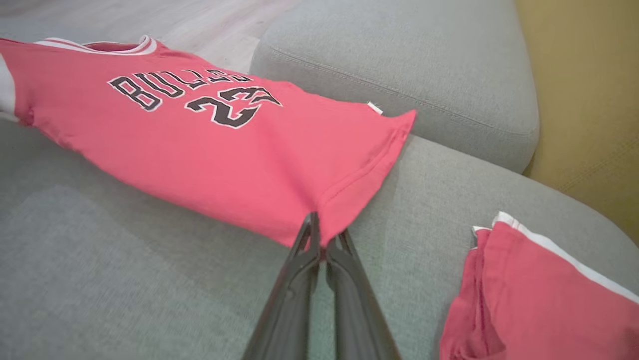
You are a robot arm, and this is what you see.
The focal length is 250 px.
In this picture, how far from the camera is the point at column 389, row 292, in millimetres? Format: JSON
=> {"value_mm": 183}
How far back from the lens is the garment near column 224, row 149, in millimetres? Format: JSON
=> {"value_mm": 195}
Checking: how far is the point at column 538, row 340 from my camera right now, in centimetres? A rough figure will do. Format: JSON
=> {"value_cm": 14}
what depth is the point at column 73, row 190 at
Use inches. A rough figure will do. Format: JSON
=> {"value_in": 8}
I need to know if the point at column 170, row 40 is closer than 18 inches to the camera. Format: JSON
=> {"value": false}
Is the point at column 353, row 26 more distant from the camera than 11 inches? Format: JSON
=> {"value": true}
